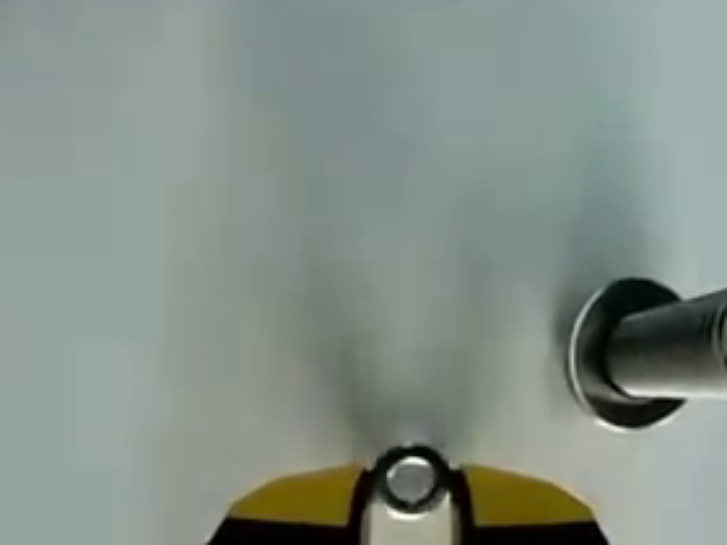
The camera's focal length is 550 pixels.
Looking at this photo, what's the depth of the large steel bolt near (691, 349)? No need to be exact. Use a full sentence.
The camera sees the large steel bolt near (691, 349) at a depth of 8 cm.

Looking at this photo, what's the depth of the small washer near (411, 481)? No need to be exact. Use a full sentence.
The camera sees the small washer near (411, 481) at a depth of 12 cm.

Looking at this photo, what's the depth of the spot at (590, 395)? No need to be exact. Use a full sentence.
The camera sees the spot at (590, 395) at a depth of 11 cm.

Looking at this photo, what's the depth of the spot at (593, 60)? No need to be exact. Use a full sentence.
The camera sees the spot at (593, 60) at a depth of 14 cm.

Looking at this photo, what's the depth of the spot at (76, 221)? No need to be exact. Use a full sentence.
The camera sees the spot at (76, 221) at a depth of 14 cm.

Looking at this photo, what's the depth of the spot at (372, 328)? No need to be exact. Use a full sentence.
The camera sees the spot at (372, 328) at a depth of 13 cm.

